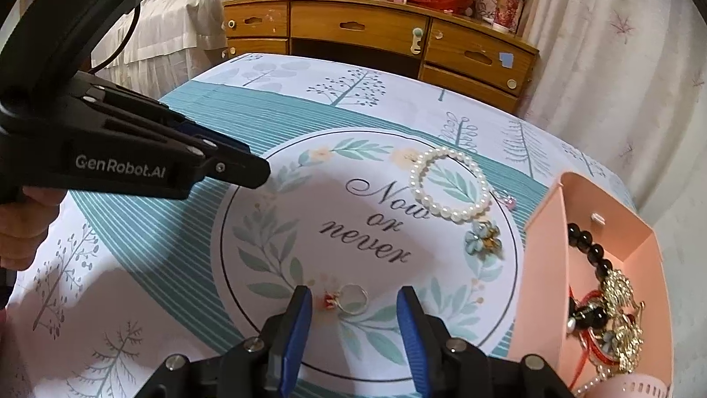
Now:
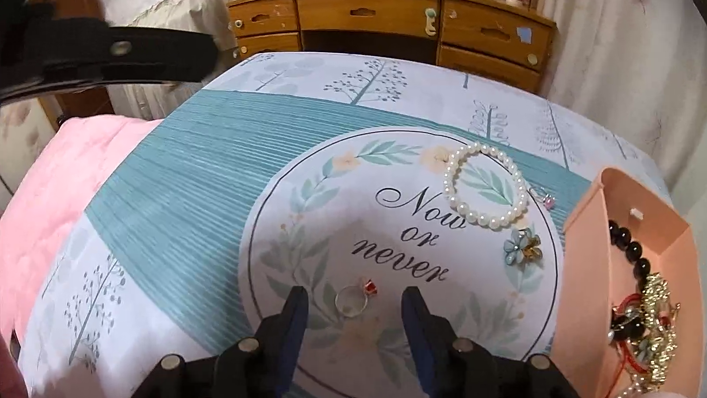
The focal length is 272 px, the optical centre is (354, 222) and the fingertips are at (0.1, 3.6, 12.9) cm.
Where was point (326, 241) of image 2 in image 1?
[296, 220]
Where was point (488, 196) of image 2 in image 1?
[452, 193]
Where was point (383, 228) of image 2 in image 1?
[351, 212]
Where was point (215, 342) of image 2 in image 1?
[184, 310]
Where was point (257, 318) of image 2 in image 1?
[226, 288]
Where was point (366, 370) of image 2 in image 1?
[329, 343]
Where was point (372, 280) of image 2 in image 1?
[337, 257]
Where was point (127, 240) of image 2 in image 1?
[104, 210]
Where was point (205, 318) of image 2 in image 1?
[176, 286]
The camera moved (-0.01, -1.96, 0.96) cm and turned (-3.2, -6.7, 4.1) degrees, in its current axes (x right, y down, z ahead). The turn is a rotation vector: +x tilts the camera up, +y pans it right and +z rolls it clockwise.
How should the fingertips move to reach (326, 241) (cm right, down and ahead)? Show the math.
Same point in image 1: (296, 220)
Lens distortion: small
Without the rotation = (296, 220) rotated by (3.2, 6.7, -4.1) degrees = (328, 208)
Disparity in y = 208 − 241 = -33 px
Pixels from centre = 208 − 222 = -14 px
Depth = (focal length × move down − pixels from centre × move ahead) ÷ disparity = (272 × (-1.96) − (-14) × 0.96) ÷ (-33) = (-533.12 − (-13.44)) ÷ (-33) = -519.68 ÷ (-33) = 15.7 cm
Right of the camera = (x − centre x) × depth ÷ focal length = (326 − 354) × 15.7 ÷ 272 = -1.6 cm
Down from the camera = (y − centre y) × depth ÷ focal length = (241 − 222) × 15.7 ÷ 272 = 1.1 cm
Offset = (right, down, depth) − fingertips = (-1.6, 1.1, 15.7) − (0.1, 3.6, 12.9) = (-1.7, -2.5, 2.8) cm
Is that point where the fingertips would close? no
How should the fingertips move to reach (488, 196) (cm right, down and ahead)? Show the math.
Same point in image 1: (452, 193)
Lens distortion: small
Without the rotation = (452, 193) rotated by (3.2, 6.7, -4.1) degrees = (488, 167)
Disparity in y = 167 − 196 = -29 px
Pixels from centre = 167 − 222 = -55 px
Depth = (focal length × move down − pixels from centre × move ahead) ÷ disparity = (272 × (-1.96) − (-55) × 0.96) ÷ (-29) = (-533.12 − (-52.8)) ÷ (-29) = -480.32 ÷ (-29) = 16.6 cm
Right of the camera ≈ 9.0 cm
Down from the camera ≈ -1.7 cm
Offset = (right, down, depth) − fingertips = (9.0, -1.7, 16.6) − (0.1, 3.6, 12.9) = (8.9, -5.3, 3.7) cm
Is that point where the fingertips would close? no
